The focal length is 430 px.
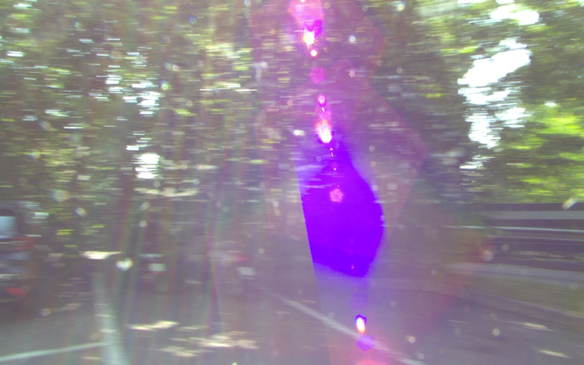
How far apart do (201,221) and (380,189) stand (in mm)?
3533

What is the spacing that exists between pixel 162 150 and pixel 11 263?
3.69 meters

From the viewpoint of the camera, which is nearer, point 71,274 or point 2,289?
point 2,289

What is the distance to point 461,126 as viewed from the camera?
5.77 metres

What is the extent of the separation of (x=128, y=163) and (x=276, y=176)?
349 centimetres

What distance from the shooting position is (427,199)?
7.75 metres

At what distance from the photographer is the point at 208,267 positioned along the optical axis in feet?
23.9

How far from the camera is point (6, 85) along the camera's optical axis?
845 cm

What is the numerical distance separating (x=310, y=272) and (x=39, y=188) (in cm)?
608

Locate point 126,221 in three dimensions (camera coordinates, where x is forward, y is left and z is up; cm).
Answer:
(968, 357, -83)

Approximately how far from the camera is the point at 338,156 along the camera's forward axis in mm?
7578

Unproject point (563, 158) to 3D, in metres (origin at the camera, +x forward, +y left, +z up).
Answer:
(6.26, -4.25, 0.36)

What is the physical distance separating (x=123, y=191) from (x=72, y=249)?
5.29 ft

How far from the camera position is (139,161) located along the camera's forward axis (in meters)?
10.3

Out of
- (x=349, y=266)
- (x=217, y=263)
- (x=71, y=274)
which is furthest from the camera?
(x=71, y=274)

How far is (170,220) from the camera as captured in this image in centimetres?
867

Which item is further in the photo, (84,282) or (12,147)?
(12,147)

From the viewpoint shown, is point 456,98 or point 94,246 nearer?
point 456,98

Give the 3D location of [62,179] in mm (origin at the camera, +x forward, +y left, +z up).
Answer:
(10056, 5036, 57)

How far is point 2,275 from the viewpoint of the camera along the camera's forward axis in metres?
5.51

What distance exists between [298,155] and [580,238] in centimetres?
705

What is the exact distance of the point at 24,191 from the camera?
32.7ft

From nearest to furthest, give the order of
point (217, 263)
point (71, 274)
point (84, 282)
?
point (217, 263) < point (84, 282) < point (71, 274)
